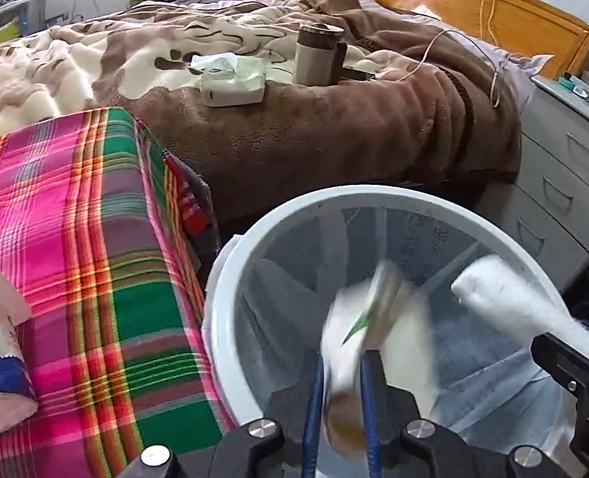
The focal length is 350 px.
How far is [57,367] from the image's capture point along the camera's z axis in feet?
0.457

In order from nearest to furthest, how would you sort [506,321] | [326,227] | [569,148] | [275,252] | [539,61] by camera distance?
[506,321]
[275,252]
[326,227]
[569,148]
[539,61]

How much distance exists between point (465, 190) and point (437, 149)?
0.795ft

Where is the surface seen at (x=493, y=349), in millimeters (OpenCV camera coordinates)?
(162, 90, 245)

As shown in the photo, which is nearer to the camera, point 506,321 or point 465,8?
point 506,321

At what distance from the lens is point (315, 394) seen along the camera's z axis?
0.092 metres

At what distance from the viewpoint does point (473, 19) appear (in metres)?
1.077

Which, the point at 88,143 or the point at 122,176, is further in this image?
the point at 88,143

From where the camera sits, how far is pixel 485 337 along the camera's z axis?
0.255 metres

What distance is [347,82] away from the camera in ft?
2.017

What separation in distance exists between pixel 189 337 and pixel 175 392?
33mm

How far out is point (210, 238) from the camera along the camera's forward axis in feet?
1.623

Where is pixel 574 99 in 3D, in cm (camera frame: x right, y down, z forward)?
(66.1, -37.0, 60.3)

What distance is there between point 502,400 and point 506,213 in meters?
0.788

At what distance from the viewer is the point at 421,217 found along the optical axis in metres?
0.271

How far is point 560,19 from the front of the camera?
75.8 centimetres

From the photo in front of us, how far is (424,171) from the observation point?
720mm

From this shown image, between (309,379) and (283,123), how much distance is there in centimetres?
47.9

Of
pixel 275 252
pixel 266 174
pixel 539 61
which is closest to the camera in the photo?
pixel 275 252

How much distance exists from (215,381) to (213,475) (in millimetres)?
96

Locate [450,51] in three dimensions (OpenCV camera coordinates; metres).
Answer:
(0.385, -0.504, 0.755)

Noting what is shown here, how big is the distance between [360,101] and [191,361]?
551 millimetres

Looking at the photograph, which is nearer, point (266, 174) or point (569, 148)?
point (266, 174)
